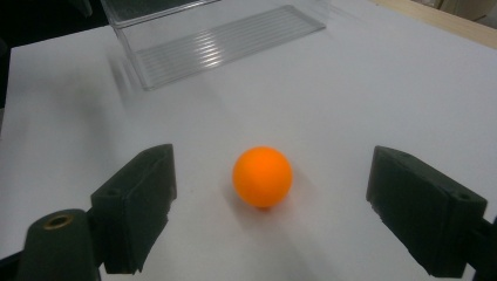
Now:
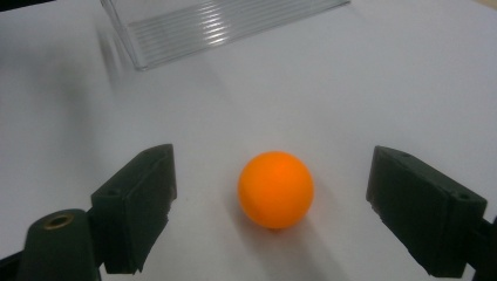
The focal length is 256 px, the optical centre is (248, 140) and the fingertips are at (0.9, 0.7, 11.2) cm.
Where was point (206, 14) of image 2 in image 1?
[203, 41]
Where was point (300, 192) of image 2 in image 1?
[282, 179]
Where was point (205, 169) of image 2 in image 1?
[204, 166]
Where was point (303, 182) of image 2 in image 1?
[284, 171]
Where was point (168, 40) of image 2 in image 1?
[171, 64]
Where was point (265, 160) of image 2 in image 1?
[254, 153]
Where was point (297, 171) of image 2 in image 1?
[279, 162]
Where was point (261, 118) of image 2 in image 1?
[252, 124]
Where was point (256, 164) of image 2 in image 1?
[246, 157]
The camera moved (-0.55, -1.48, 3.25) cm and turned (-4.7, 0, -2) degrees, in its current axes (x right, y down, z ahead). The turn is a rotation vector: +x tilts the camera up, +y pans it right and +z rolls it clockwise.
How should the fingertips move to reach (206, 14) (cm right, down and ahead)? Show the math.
Match in image 1: (203, 41)
Lens distortion: small
With the camera's turn undone = (203, 41) rotated by (4.7, 0, 2) degrees = (205, 14)
Shift in x = 205 - 206 = -1 px, too small to triangulate
Depth by eye ≈ 29.2 cm
Right of the camera ≈ -4.7 cm
Down from the camera ≈ -14.5 cm
Offset = (right, down, depth) - fingertips = (-4.7, -14.5, 29.2) - (0.9, 0.7, 11.2) = (-5.6, -15.2, 18.0) cm
If I closed now, would that point be between the fingertips? no
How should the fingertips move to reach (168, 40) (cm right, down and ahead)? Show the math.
Match in image 1: (171, 64)
Lens distortion: small
With the camera's turn undone = (171, 64) rotated by (4.7, 0, 2) degrees = (172, 38)
Shift in x = 172 - 168 = 4 px, too small to triangulate
Depth by eye ≈ 26.5 cm
Right of the camera = (x - centre x) · depth / focal length = (168 - 248) · 26.5 / 256 = -8.3 cm
Down from the camera = (y - centre y) · depth / focal length = (40 - 140) · 26.5 / 256 = -10.4 cm
Offset = (right, down, depth) - fingertips = (-8.3, -10.4, 26.5) - (0.9, 0.7, 11.2) = (-9.2, -11.1, 15.3) cm
If I closed now, would that point be between the fingertips? no
